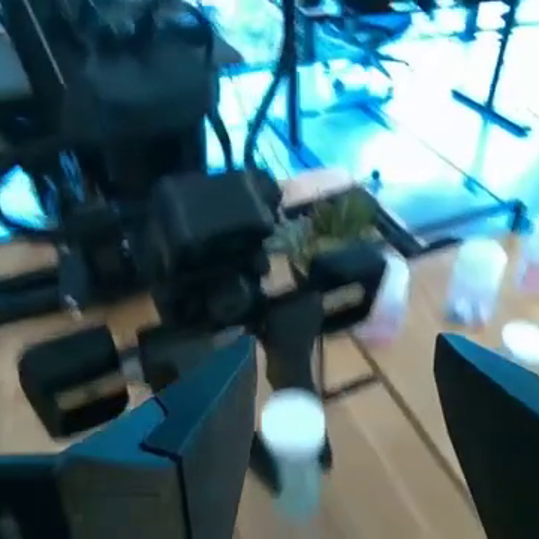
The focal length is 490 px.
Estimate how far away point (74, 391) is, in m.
0.21
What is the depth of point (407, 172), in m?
2.60
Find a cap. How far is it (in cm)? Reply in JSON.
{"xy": [292, 410], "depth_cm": 19.6}
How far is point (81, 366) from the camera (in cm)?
20.6
